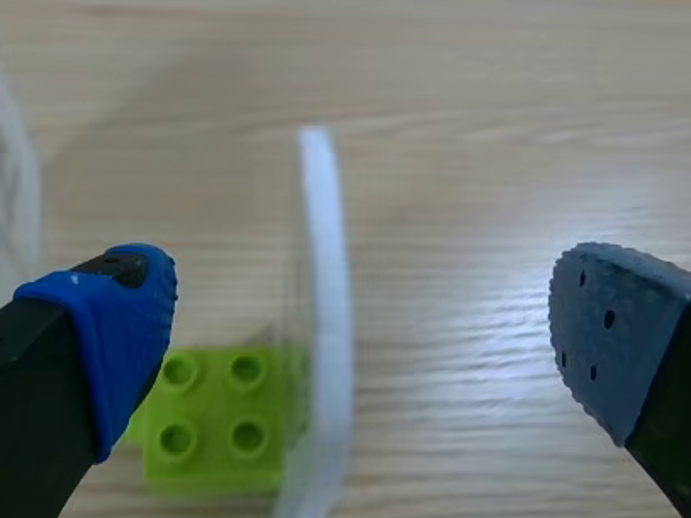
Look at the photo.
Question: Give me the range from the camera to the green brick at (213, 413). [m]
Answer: 0.150m.

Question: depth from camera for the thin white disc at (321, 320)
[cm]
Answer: Somewhere near 19.2cm.

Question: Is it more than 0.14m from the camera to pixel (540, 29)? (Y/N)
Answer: Y

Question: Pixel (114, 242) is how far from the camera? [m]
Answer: Pixel (114, 242) sits about 0.194m away.

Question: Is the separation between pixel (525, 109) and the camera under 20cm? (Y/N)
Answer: N

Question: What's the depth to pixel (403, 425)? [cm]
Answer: I'd say 18.1cm.

